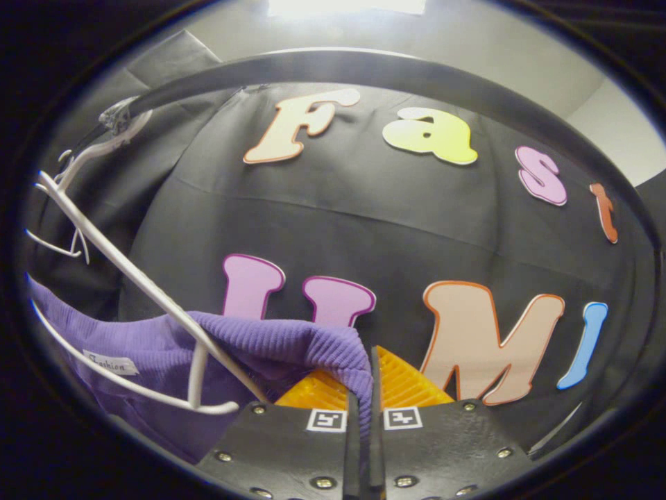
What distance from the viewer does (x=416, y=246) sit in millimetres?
357

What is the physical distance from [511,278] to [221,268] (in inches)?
22.62

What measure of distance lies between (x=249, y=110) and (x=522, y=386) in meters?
1.148

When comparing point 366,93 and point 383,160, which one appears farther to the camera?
point 366,93

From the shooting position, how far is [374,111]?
0.497 m

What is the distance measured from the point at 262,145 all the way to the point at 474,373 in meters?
0.736

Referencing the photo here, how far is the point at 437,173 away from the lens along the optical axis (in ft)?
1.322

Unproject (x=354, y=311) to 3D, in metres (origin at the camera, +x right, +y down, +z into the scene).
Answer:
(0.035, 0.116, 0.355)

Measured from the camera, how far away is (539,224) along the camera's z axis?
0.343 m

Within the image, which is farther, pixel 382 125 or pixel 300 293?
pixel 382 125

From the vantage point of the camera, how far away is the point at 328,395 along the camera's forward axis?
0.279 feet

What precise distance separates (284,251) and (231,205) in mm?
186

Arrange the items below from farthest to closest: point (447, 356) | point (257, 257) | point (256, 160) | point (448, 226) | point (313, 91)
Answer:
point (313, 91) → point (256, 160) → point (257, 257) → point (448, 226) → point (447, 356)

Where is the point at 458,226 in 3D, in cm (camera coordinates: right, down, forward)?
(22.6, -5.1, 35.5)

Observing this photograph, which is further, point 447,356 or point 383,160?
point 383,160

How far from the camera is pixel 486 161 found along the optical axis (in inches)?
15.73

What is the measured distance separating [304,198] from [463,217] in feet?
1.025

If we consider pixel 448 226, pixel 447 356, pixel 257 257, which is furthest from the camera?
pixel 257 257

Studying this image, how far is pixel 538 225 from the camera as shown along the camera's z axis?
0.343 metres

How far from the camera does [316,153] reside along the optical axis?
0.461m

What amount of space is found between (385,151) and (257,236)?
0.342 meters

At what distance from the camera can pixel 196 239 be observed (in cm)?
44.0

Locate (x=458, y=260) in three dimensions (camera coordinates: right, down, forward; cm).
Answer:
(21.3, 1.9, 33.5)
